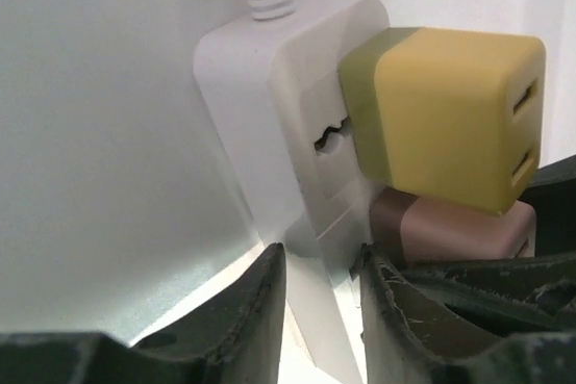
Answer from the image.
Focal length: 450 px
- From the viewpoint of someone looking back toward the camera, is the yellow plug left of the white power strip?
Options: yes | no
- yes
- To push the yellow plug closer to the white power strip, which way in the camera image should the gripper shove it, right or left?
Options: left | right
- left
